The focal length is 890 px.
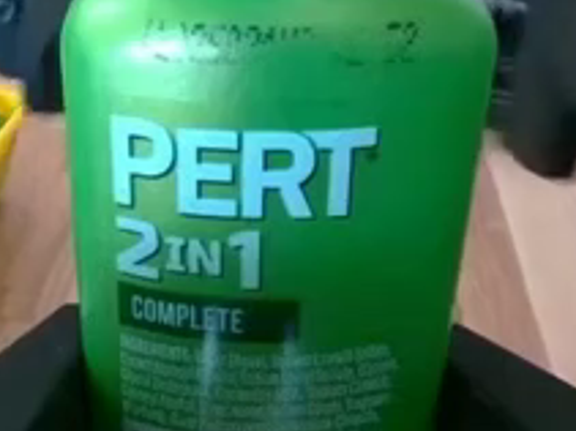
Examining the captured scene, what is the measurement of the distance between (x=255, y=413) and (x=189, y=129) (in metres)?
0.027

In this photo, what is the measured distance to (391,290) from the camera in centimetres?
8.1

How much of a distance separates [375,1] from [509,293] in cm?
44.1

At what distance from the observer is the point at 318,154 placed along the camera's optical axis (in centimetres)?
7.4

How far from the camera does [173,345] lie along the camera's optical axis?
80mm

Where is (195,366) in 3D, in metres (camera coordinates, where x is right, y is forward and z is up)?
(-0.009, 0.080, -0.014)

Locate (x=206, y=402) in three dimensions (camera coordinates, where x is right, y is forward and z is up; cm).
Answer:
(-0.8, 8.1, -1.7)

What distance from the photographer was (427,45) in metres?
0.075

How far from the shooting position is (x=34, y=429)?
74 mm

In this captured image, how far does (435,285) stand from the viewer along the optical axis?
0.278ft

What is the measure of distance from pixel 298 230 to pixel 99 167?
0.060 ft

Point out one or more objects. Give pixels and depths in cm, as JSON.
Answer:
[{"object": "green Pert bottle", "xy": [279, 205], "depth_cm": 7.5}]

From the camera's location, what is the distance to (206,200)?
7.5 cm

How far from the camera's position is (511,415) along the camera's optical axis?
0.266 ft

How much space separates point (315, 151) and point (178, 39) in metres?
0.014
